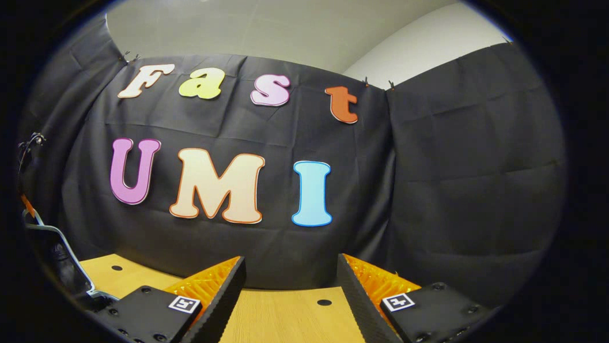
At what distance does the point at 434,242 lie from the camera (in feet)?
2.018

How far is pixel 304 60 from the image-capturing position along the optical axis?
7.201 feet

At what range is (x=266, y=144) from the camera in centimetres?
72.7

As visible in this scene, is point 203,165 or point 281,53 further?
point 281,53

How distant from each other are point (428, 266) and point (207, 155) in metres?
1.082

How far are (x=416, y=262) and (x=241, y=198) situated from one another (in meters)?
0.843

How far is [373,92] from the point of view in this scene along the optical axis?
1.086 m

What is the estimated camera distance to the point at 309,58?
2.154 meters

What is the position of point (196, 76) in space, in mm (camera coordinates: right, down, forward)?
(-552, -571, 722)

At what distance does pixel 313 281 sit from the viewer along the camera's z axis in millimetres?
649

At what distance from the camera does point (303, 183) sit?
72.7cm

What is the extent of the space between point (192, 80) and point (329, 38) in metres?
1.929

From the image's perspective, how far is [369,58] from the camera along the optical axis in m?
1.836

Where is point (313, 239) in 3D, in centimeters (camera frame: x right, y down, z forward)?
(3.9, 30.0, 67.6)

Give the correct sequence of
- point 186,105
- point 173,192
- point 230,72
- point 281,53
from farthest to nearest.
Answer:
1. point 281,53
2. point 230,72
3. point 186,105
4. point 173,192

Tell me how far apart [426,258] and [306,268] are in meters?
0.552

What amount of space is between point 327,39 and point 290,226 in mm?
2411

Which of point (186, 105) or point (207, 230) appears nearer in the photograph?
point (207, 230)

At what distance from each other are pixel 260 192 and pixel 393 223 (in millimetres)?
698

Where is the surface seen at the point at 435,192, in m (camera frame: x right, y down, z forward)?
(0.614, 0.104, 0.699)

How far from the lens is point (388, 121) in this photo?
1045 mm

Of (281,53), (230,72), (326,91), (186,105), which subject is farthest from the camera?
(281,53)

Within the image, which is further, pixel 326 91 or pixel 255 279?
pixel 326 91
